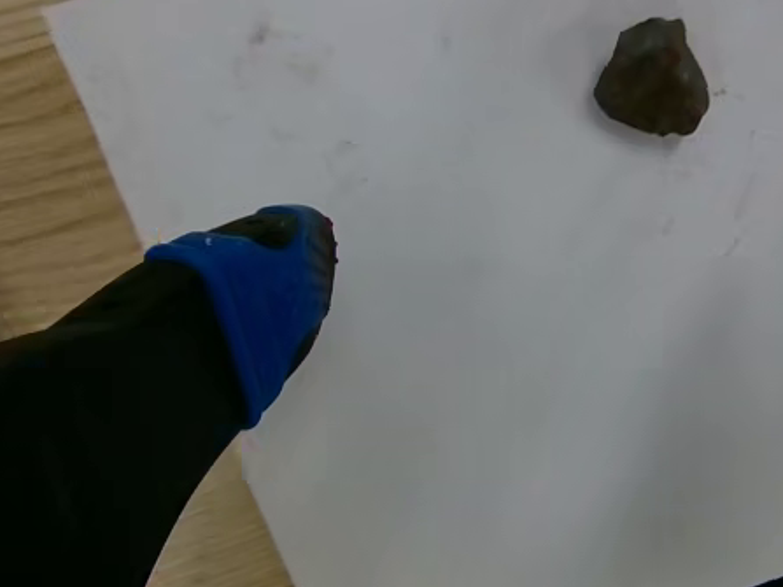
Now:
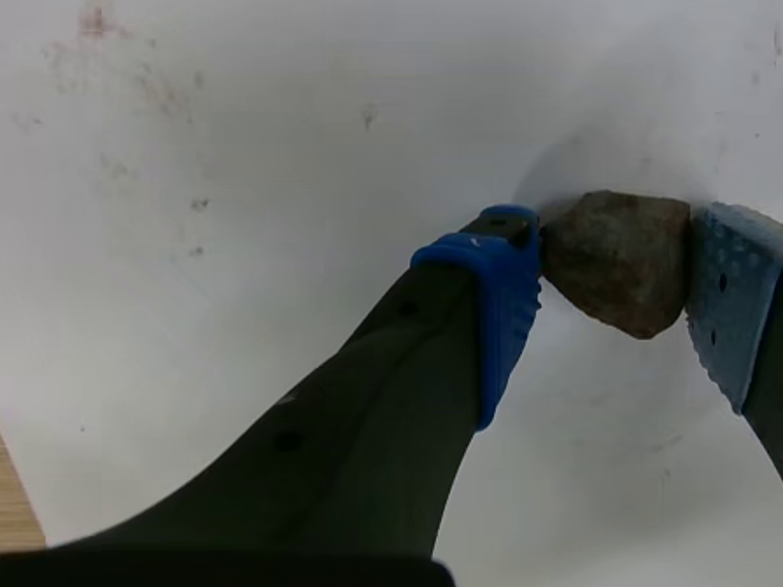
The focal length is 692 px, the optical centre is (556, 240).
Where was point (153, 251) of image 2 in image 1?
[317, 196]
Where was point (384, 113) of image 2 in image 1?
[454, 36]
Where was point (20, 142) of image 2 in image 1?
[217, 138]
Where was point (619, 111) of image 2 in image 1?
out of view
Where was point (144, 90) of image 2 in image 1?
[295, 70]
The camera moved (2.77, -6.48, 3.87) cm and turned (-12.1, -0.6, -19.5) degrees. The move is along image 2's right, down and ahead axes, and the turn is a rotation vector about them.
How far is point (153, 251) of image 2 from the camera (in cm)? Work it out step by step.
Match in image 1: (317, 196)
Lens distortion: small
Corrected for the turn = (317, 196) rotated by (12.1, 0.6, 19.5) degrees = (369, -33)
Disparity in y = -33 - 251 = -284 px
Pixels from centre = -33 - 240 = -273 px
Depth = (focal length · move down - pixels from centre · move ahead) / disparity = (692 · (-6.48) - (-273) · 3.87) / (-284) = (-4484.16 - (-1056.51)) / (-284) = -3427.65 / (-284) = 12.1 cm
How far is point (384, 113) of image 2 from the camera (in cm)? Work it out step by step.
Match in image 1: (454, 36)
Lens distortion: small
Corrected for the turn = (454, 36) rotated by (12.1, 0.6, 19.5) degrees = (559, -157)
Disparity in y = -157 - 113 = -270 px
Pixels from centre = -157 - 240 = -397 px
Depth = (focal length · move down - pixels from centre · move ahead) / disparity = (692 · (-6.48) - (-397) · 3.87) / (-270) = (-4484.16 - (-1536.39)) / (-270) = -2947.77 / (-270) = 10.9 cm
